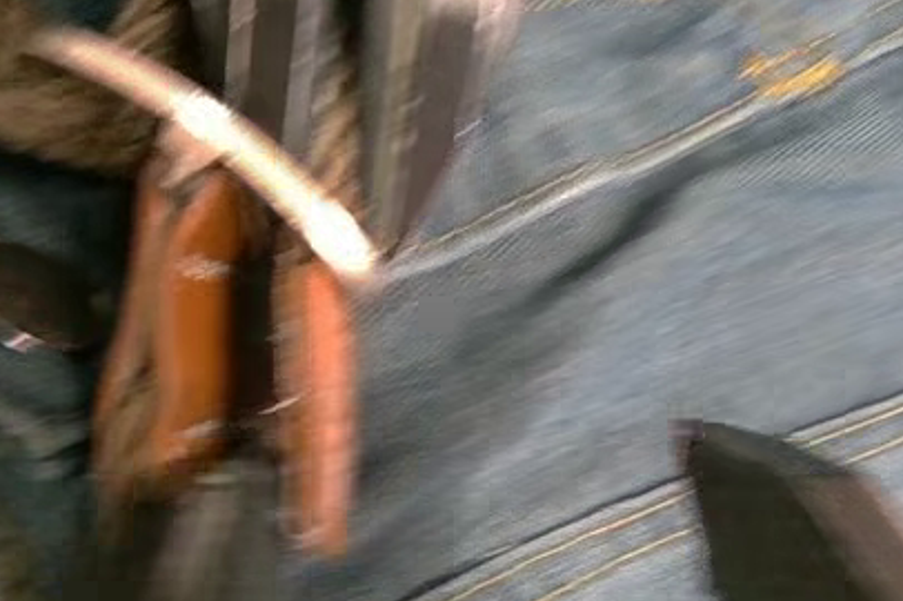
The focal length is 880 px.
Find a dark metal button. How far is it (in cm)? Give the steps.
Location: (25, 297)
Opposite edges: (11, 349), (55, 261)
Apparent span = √((55 − 11)² + (349 − 261)²) = 98 px
Actual span ≈ 1.2 cm
Distance = focal length × actual span ÷ apparent span = 880 × 1.2 ÷ 98 = 10.8 cm
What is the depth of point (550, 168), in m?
0.142
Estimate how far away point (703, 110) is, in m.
0.153
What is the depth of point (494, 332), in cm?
13.6
